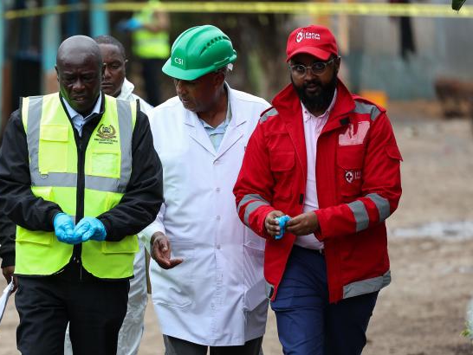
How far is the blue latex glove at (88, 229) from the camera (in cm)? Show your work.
Edge pixels: (74, 230), (106, 230)
True size ≈ 13.4 cm
Apparent size = 106 - 74 = 32 px
Focal length ≈ 2670 px
Depth = focal length * true size / apparent size = 2670 * 13.4 / 32 = 1118.1 cm
